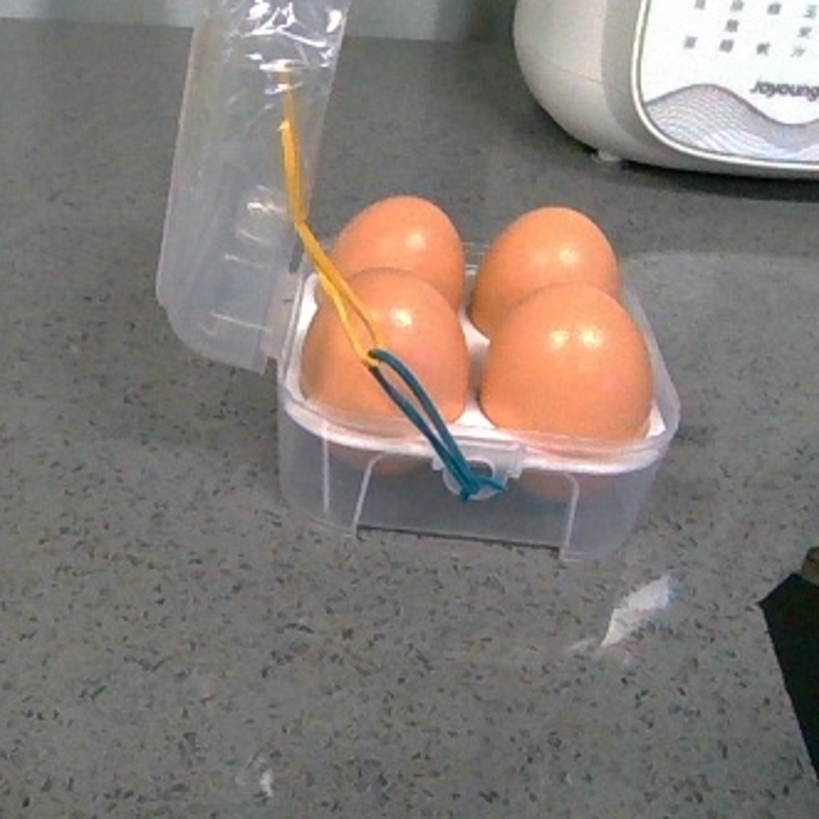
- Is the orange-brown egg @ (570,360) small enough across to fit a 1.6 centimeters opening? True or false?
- false
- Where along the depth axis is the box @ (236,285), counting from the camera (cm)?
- 23.5 centimeters
